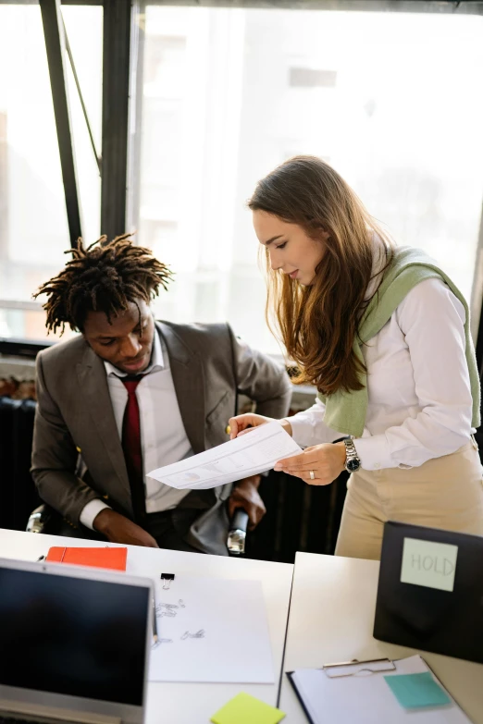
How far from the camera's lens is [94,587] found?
2.81 feet

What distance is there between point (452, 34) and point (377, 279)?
124 cm

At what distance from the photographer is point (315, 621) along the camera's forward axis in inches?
47.8

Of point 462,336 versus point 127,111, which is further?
point 127,111

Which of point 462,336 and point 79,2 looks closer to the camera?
point 462,336

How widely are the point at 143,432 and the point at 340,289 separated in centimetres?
83

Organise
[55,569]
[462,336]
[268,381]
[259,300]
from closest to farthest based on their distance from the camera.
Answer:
[55,569] < [462,336] < [268,381] < [259,300]

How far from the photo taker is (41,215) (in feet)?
8.41

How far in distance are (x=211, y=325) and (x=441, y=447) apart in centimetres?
92

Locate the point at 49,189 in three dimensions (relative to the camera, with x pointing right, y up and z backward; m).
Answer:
(-0.75, 0.67, -2.52)

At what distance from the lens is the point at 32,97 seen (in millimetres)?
2408

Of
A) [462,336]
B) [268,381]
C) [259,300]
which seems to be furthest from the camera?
[259,300]

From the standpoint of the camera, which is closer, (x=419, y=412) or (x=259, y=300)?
(x=419, y=412)

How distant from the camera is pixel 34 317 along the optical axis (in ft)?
8.82

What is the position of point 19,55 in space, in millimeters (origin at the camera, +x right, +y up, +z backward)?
(-809, 1117, -2369)

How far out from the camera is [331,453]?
4.49 ft

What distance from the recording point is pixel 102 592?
2.81 ft

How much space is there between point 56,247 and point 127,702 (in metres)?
2.03

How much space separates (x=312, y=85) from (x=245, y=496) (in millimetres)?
1417

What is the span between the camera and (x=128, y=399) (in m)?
1.94

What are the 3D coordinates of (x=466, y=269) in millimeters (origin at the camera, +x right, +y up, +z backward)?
(804, 330, -2316)

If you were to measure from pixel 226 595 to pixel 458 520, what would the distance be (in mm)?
535

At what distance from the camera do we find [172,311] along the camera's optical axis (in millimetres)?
2594
